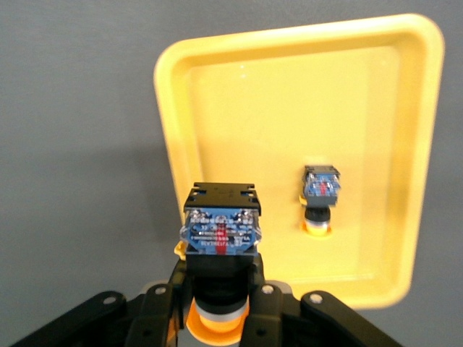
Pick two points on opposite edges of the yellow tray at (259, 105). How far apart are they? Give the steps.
True size ≈ 26.7 cm
Opposite edges: (174, 185), (428, 156)
Apparent size = √((428 − 174)² + (185 − 156)²) = 256 px
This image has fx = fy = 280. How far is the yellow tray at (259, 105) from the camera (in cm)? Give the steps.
Depth = focal length × true size ÷ apparent size = 280 × 26.7 ÷ 256 = 29.2 cm
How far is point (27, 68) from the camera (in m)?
0.297
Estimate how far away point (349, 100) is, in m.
0.293
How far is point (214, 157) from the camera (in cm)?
32.1
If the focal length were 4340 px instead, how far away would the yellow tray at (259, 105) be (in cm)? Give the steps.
Depth = focal length × true size ÷ apparent size = 4340 × 26.7 ÷ 256 = 452.6 cm
